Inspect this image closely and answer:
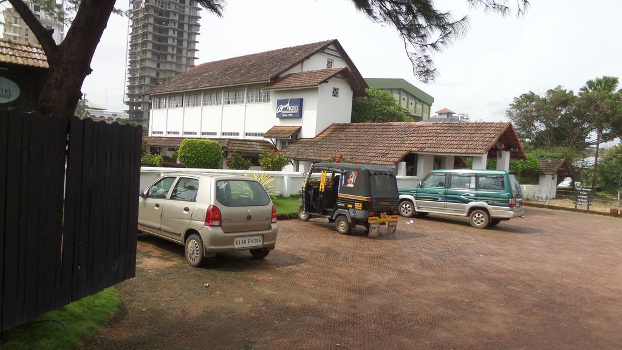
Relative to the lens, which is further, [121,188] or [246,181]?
[246,181]

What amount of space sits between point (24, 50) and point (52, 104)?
958 centimetres

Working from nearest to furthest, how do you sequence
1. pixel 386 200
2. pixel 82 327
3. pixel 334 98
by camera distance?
pixel 82 327
pixel 386 200
pixel 334 98

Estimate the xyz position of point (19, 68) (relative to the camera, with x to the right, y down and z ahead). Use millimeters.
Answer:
(-7794, -2836, 11688)

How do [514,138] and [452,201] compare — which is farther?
[514,138]

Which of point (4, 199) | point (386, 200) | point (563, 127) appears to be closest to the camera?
point (4, 199)

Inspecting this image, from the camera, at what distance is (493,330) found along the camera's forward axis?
537 centimetres

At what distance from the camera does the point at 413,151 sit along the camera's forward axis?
67.4 feet

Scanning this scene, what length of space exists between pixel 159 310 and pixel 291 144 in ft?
71.3

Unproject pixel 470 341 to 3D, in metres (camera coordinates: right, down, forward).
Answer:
(1.83, 1.90, 5.00)

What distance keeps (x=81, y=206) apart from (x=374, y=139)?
19.9 meters

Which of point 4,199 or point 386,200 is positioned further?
point 386,200

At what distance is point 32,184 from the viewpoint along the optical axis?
356cm

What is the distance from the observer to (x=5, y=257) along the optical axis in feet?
11.2

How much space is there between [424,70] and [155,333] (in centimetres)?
509

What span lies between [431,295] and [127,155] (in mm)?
4798

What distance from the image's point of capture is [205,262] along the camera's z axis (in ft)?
24.6

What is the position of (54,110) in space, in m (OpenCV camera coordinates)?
(-2.46, -0.62, 4.20)

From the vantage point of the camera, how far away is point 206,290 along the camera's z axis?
618cm

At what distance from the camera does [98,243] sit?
438 centimetres

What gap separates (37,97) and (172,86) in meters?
27.9

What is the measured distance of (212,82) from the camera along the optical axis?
112ft

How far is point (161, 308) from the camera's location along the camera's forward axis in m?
5.37
